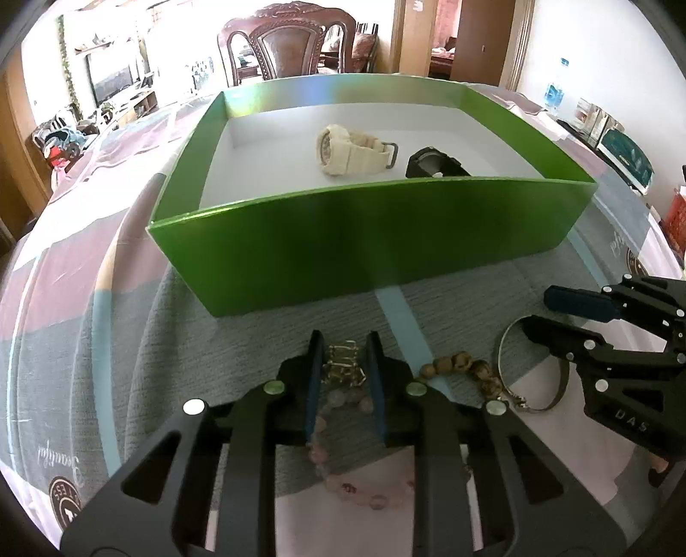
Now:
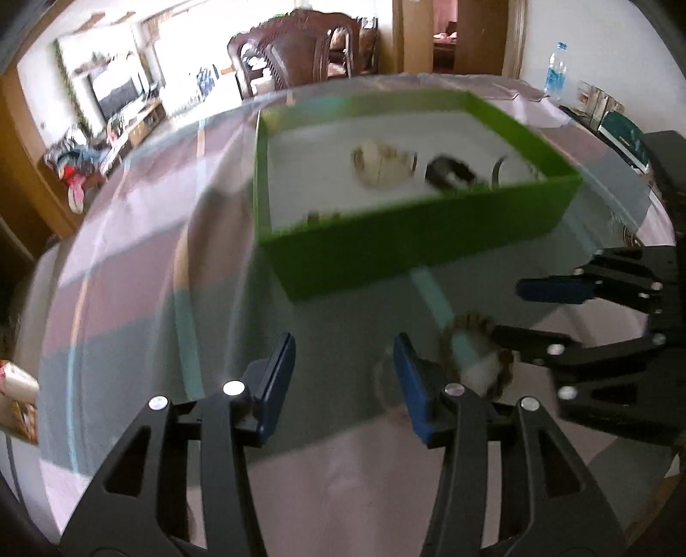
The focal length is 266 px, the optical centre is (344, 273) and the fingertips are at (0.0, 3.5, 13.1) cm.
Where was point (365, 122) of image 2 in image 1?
[341, 110]
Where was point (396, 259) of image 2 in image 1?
[356, 269]
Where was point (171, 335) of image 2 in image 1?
[88, 344]
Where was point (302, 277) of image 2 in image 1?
[223, 282]
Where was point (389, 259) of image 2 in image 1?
[347, 268]
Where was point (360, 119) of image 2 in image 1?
[337, 106]
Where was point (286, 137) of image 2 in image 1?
[246, 121]
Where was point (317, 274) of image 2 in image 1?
[241, 282]
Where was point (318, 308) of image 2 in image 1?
[248, 328]
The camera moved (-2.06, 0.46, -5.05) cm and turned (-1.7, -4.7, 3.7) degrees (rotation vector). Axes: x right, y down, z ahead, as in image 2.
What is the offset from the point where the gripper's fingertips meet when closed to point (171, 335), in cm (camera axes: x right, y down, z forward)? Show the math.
Match in image 1: (88, 344)
Lens distortion: too large to triangulate
Depth by eye ≈ 17.0 cm
Right of the camera ≈ -13.5 cm
Down from the camera ≈ 4.9 cm
Offset = (right, down, depth) - fingertips = (-13.5, 4.9, 17.0) - (0.0, 3.5, 13.1) = (-13.5, 1.4, 3.9) cm
Between the fingers? no
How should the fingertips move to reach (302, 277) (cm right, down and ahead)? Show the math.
Match in image 1: (223, 282)
Lens distortion: too large to triangulate
Depth by eye ≈ 17.0 cm
Right of the camera = (x - centre x) × depth / focal length = (302 - 344) × 17.0 / 266 = -2.7 cm
Down from the camera = (y - centre y) × depth / focal length = (277 - 273) × 17.0 / 266 = 0.3 cm
Offset = (right, down, depth) - fingertips = (-2.7, 0.3, 17.0) - (0.0, 3.5, 13.1) = (-2.7, -3.2, 3.9) cm
Between the fingers? no
